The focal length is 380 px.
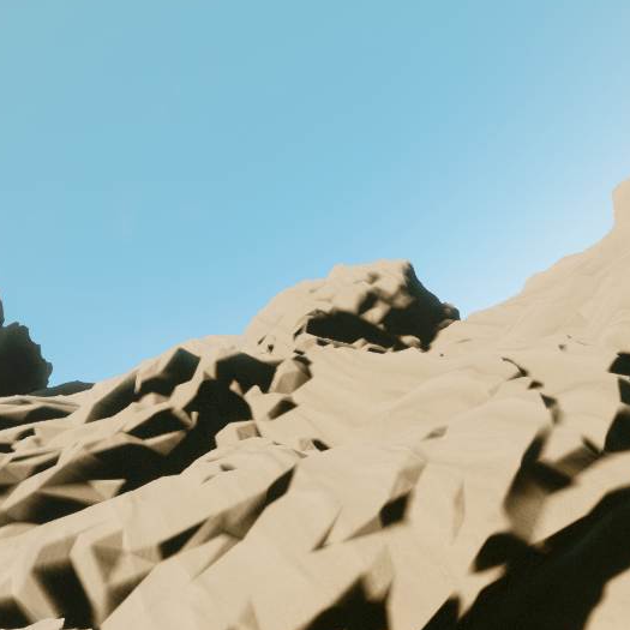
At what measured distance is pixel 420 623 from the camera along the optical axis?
5.56 metres

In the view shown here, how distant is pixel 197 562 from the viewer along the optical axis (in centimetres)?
700

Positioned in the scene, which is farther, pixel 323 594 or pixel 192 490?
pixel 192 490

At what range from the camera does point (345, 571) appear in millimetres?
6122

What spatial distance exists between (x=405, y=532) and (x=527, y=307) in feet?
57.1

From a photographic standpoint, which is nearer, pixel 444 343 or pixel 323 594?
pixel 323 594

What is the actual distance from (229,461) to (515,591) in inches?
272

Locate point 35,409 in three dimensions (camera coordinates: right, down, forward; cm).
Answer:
(-1132, 386, 1478)

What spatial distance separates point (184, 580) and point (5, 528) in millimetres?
6840

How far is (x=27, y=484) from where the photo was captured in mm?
10555

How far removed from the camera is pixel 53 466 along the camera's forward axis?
36.9ft

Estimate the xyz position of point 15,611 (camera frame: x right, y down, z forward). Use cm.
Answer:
(-594, 588, 700)

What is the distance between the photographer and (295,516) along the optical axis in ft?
23.4

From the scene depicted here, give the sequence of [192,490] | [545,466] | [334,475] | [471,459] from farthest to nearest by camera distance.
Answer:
[192,490], [334,475], [471,459], [545,466]

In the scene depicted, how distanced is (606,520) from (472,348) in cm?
1334

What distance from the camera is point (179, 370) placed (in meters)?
14.8

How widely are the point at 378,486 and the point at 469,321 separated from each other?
17.7 metres

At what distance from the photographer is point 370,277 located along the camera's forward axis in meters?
26.2

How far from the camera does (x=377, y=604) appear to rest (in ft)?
19.5

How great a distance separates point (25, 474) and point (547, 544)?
13.3m

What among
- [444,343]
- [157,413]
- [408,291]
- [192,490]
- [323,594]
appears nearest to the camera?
[323,594]

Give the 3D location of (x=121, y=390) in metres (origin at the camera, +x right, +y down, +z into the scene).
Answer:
(-7.37, 2.91, 14.13)

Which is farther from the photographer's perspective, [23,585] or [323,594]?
[23,585]
